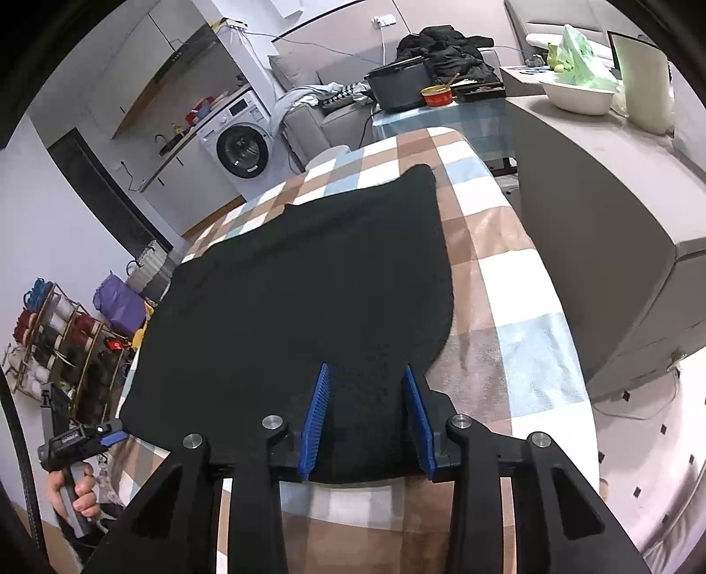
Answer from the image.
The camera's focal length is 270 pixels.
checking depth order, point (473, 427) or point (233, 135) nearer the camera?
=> Point (473, 427) is closer to the camera.
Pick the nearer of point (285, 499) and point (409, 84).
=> Should be point (285, 499).
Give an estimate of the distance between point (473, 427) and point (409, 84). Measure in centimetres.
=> It's about 126.9 centimeters.
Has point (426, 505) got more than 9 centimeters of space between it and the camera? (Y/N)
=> Y.
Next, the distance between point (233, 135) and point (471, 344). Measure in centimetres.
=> approx 258.4 centimeters
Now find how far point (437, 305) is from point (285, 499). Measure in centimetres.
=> 20.3 centimeters or so.
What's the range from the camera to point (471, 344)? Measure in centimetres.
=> Looks like 19.3 centimeters.
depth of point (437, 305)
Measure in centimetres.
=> Maybe 20.5 centimeters.
